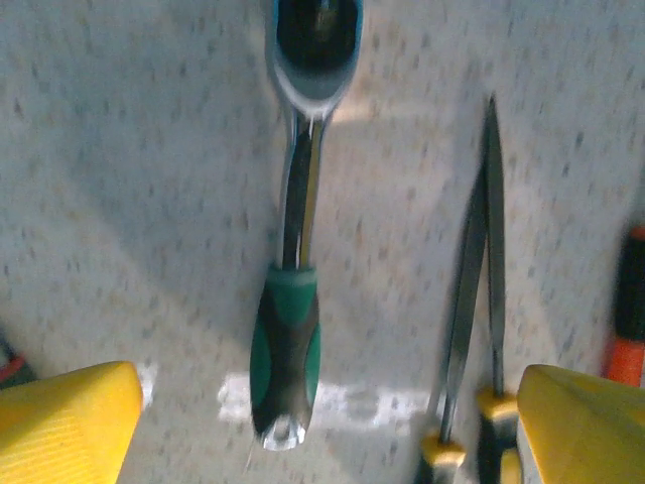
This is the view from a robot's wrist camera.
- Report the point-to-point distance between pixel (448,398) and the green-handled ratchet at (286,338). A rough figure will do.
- 8 cm
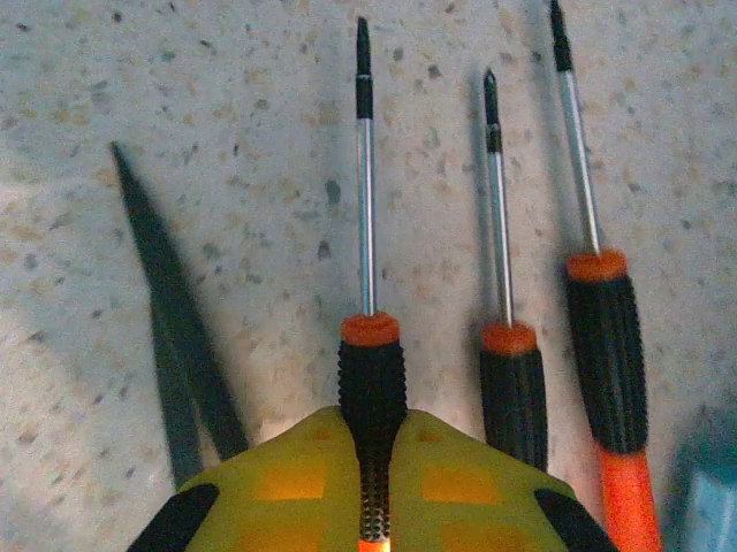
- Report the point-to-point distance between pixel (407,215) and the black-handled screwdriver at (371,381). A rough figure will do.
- 3 cm
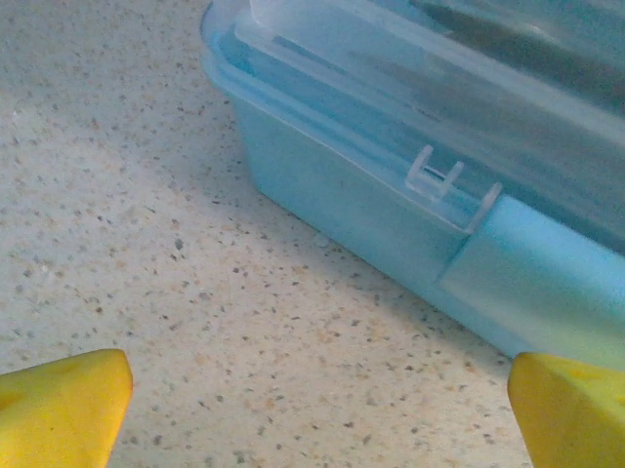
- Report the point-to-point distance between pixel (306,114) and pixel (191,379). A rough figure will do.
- 10 cm
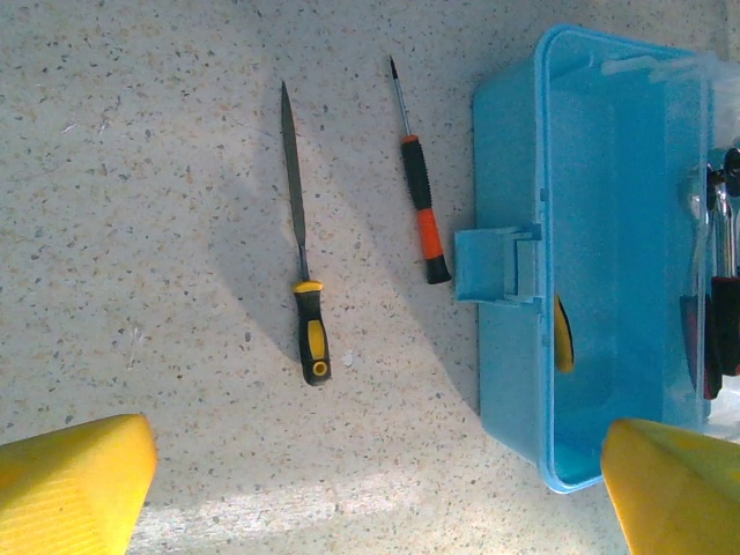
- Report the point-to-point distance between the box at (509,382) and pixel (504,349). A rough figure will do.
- 2 cm
